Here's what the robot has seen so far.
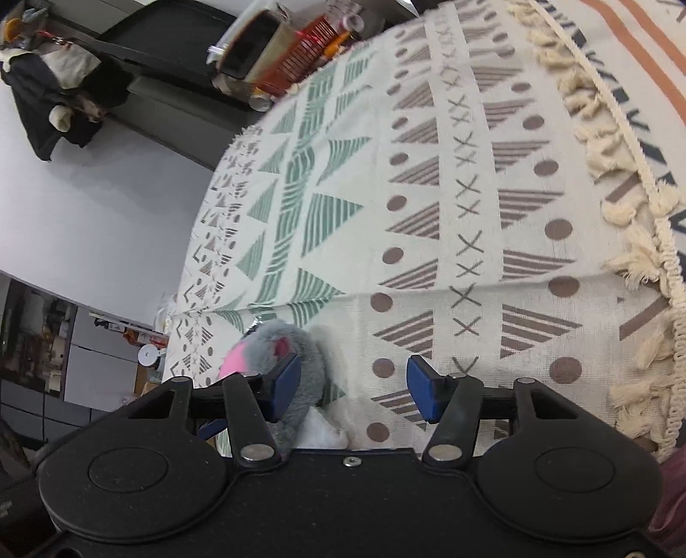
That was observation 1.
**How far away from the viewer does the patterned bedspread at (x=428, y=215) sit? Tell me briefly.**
Its depth is about 225 millimetres.

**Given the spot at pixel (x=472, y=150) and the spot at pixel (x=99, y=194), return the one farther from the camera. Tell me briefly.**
The spot at pixel (x=99, y=194).

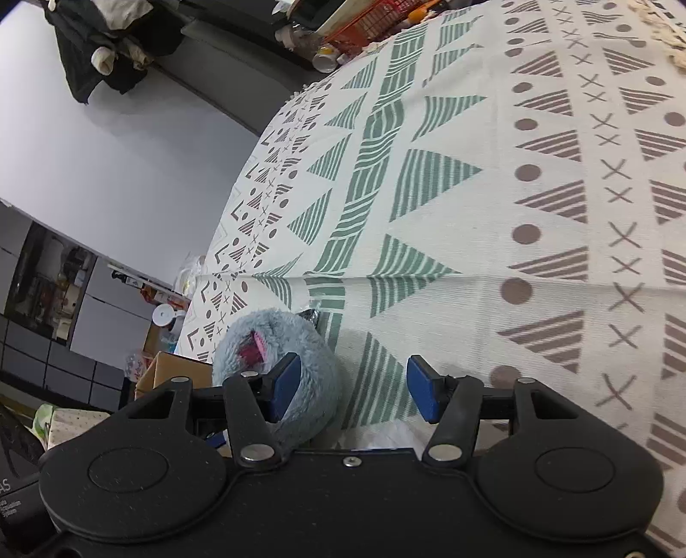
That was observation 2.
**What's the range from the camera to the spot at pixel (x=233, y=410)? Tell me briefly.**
The spot at pixel (x=233, y=410) sits about 71 millimetres away.

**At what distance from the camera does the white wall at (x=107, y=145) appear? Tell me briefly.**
It's 1007 millimetres away.

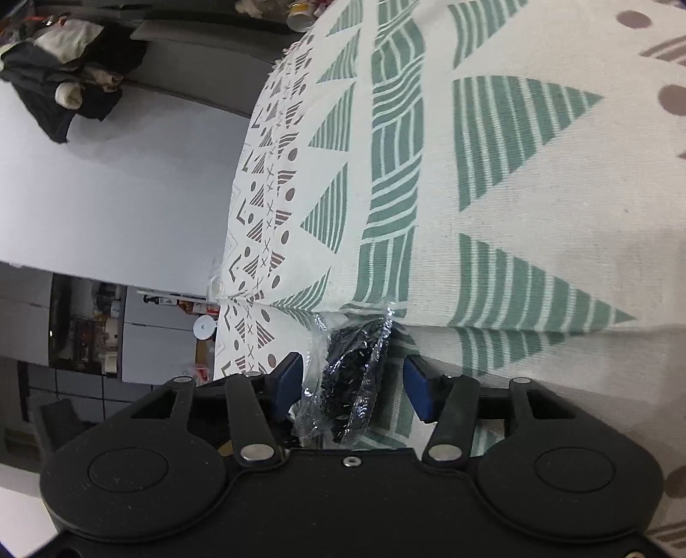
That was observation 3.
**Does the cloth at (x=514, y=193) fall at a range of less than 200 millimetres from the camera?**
Yep.

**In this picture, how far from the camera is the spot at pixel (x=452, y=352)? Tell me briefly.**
The depth is 125 millimetres.

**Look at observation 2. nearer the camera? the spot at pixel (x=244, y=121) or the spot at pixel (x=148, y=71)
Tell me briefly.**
It looks like the spot at pixel (x=148, y=71) is nearer.

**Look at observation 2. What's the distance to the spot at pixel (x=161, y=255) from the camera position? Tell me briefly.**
Approximately 1255 millimetres.

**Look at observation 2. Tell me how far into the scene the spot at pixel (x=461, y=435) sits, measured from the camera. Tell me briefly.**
Depth: 62 millimetres.

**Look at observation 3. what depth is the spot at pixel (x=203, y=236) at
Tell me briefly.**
The camera is 1282 millimetres from the spot at pixel (x=203, y=236).

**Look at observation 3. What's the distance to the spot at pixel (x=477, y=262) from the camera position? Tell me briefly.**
Approximately 118 millimetres.

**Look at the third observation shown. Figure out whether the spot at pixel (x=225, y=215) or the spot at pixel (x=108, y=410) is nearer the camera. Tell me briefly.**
Going with the spot at pixel (x=225, y=215).

